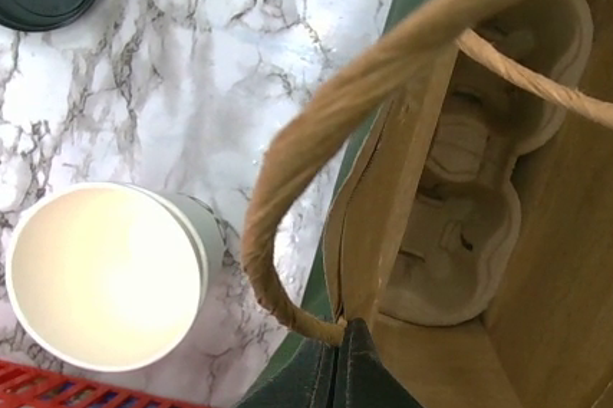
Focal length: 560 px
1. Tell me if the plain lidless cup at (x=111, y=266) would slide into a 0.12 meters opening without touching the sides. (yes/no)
Yes.
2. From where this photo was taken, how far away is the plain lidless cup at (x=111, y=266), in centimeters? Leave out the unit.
26.7
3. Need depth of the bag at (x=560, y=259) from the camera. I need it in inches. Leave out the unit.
10.3
